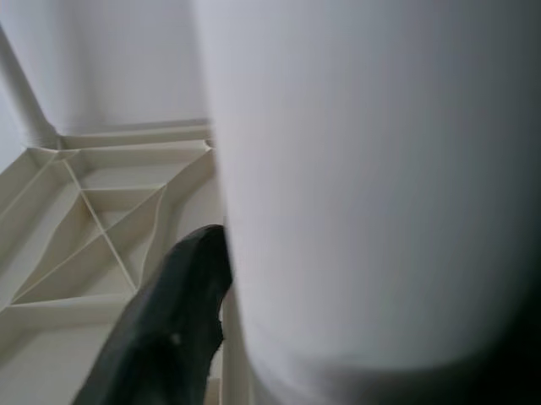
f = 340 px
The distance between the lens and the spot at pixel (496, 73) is 86 millimetres.
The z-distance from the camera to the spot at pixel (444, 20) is 81 millimetres.
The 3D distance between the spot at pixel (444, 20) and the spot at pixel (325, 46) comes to 28 millimetres.
